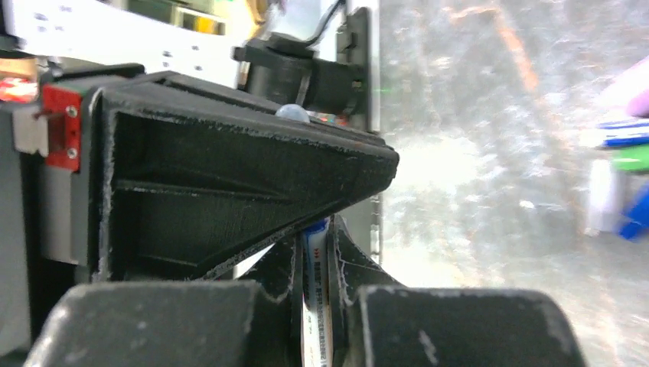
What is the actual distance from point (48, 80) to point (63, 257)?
49mm

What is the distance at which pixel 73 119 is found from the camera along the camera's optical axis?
81 millimetres

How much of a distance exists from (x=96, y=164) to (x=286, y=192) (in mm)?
53

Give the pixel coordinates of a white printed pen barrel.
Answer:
[315,306]

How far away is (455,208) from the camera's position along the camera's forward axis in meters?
0.278

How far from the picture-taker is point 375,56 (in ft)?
1.287

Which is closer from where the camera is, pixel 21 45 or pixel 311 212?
pixel 311 212

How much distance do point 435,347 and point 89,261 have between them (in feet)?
0.337

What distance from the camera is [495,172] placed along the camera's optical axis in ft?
0.813

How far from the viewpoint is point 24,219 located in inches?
3.42

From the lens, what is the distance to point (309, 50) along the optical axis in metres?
0.340

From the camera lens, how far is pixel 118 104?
84 millimetres

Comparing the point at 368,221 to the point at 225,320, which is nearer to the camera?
the point at 225,320

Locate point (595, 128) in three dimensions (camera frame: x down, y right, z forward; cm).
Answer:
(-3.3, 16.1, 19.3)

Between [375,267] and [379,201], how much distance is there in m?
0.285

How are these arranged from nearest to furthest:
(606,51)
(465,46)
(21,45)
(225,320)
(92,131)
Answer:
(225,320), (92,131), (606,51), (465,46), (21,45)

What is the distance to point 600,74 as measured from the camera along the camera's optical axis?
19.2 centimetres

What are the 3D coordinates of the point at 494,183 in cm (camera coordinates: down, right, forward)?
(-0.1, 12.9, 24.8)
